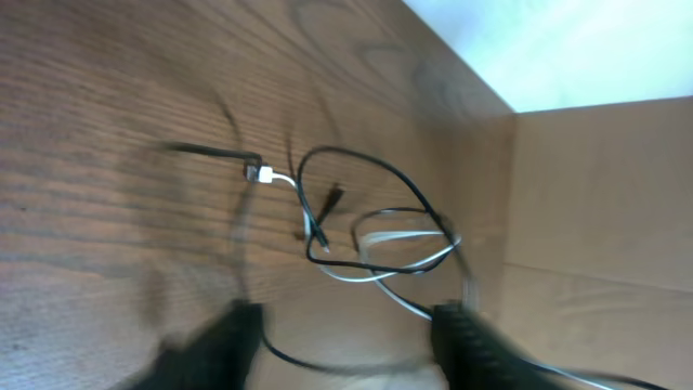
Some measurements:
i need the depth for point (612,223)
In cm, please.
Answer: 80.8 centimetres
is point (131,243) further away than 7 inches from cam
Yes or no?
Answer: yes
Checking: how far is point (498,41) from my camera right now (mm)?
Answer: 595 millimetres
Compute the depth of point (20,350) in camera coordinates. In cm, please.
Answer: 19.8 centimetres
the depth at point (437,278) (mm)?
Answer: 624 millimetres
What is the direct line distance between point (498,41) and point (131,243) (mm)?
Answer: 613 millimetres
